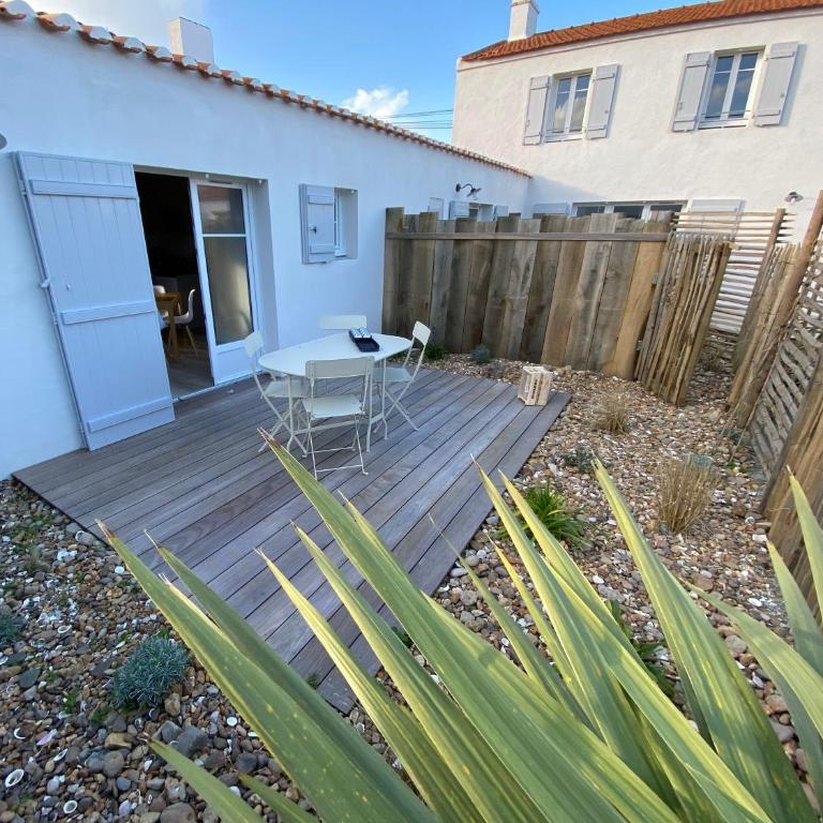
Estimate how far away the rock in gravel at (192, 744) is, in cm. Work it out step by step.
Edge pixels: (201, 730), (182, 754)
Actual span ≈ 10.9 cm
Apparent span = √((201 - 182)² + (754 - 730)²) = 31 px
Focal length ≈ 440 px
Depth = focal length · actual span / apparent span = 440 · 10.9 / 31 = 154.7 cm
